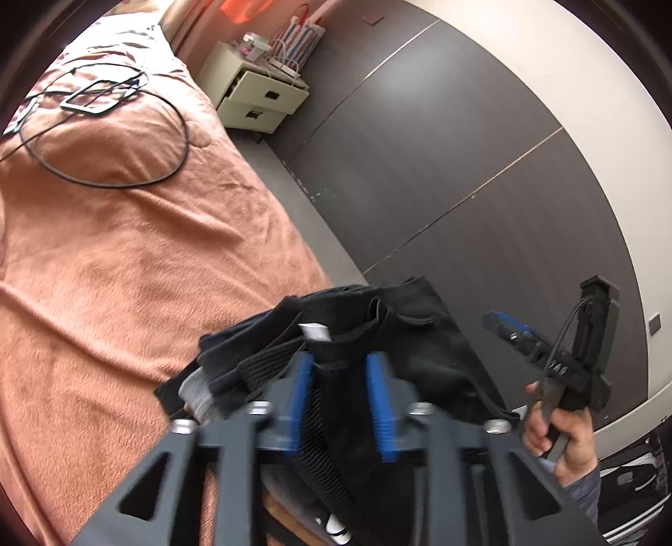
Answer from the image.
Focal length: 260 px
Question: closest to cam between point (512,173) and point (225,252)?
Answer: Point (225,252).

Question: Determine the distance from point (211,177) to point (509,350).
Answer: 1.196 m.

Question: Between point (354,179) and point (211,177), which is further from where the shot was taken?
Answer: Point (354,179).

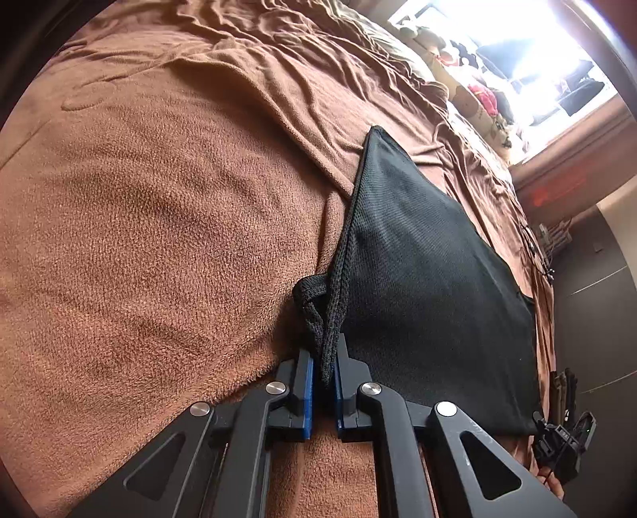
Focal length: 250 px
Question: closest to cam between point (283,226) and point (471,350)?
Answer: Point (283,226).

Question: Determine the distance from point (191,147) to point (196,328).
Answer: 0.106 m.

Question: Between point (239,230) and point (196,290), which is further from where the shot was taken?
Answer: Point (239,230).

